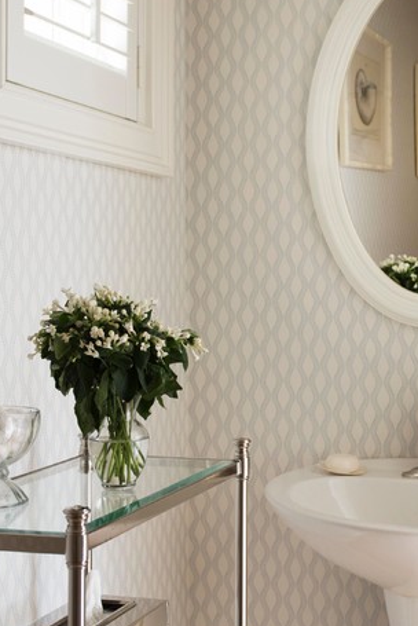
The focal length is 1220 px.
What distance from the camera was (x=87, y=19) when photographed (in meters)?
2.23

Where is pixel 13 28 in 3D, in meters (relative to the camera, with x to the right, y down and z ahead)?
(-0.31, -0.45, 1.94)

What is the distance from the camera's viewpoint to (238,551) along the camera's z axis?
210cm

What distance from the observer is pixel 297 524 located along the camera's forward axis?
215cm

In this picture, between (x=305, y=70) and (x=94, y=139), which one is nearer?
(x=94, y=139)

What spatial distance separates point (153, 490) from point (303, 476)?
0.83 meters

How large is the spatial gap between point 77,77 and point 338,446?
1007 millimetres

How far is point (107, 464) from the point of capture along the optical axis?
5.80 ft

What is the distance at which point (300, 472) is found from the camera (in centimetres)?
253

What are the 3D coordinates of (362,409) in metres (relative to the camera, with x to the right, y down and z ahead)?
(0.33, 0.21, 2.65)

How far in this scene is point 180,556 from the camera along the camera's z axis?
2740 millimetres

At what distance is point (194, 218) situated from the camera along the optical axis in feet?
9.15

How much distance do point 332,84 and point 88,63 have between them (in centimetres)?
64

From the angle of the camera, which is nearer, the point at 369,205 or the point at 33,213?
the point at 33,213

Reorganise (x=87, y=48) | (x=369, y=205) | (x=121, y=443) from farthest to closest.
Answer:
(x=369, y=205), (x=87, y=48), (x=121, y=443)

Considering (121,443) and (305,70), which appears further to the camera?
(305,70)

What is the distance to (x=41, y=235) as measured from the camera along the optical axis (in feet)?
6.84

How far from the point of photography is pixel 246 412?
108 inches

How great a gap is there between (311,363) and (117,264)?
541mm

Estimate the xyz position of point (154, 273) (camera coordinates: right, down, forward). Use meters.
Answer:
(-0.11, -0.08, 2.59)

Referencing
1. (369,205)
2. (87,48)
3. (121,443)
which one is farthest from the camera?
(369,205)

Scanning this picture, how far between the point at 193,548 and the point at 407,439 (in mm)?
566

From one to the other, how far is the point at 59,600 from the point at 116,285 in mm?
626
